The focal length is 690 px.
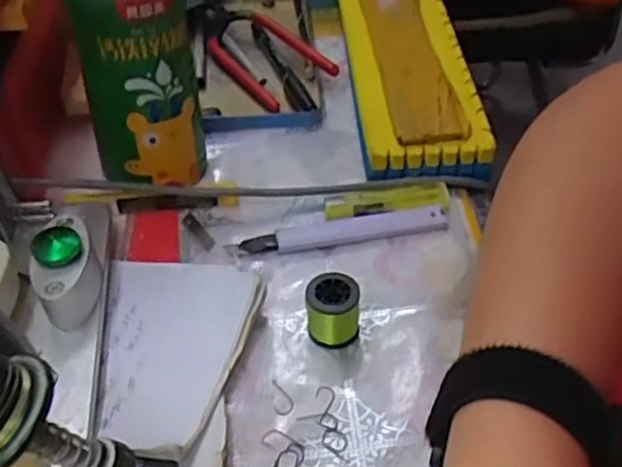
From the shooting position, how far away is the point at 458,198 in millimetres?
433

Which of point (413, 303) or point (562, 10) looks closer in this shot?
point (413, 303)

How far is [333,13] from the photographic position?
0.591 meters

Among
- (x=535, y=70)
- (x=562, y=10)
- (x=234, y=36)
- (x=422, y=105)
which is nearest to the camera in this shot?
(x=422, y=105)

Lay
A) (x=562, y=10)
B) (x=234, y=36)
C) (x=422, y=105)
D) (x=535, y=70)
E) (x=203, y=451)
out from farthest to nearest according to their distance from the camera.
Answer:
(x=535, y=70)
(x=562, y=10)
(x=234, y=36)
(x=422, y=105)
(x=203, y=451)

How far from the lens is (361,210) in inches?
16.56

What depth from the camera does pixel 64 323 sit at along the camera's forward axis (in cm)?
34.0

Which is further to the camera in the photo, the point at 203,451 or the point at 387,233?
the point at 387,233

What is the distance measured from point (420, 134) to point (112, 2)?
7.54 inches

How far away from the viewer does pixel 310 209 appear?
1.398 ft

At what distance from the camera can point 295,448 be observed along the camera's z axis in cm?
31.5

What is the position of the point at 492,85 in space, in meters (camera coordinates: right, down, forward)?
(0.310, -0.249, 1.197)

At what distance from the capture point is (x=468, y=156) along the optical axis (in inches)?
17.29

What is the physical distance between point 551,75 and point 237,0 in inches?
28.88

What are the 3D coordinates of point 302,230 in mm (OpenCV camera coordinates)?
(-5, -1, 413)

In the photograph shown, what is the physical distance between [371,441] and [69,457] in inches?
7.49

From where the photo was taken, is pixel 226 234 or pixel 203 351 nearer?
pixel 203 351

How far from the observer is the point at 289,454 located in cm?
31.2

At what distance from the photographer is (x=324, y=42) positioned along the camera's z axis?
0.569 meters

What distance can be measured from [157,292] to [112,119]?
11.0 cm

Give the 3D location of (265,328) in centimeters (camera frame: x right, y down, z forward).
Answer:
(-2.4, 5.1, 36.6)

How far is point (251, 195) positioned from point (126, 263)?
0.088 m

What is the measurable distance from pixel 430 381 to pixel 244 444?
9.6cm
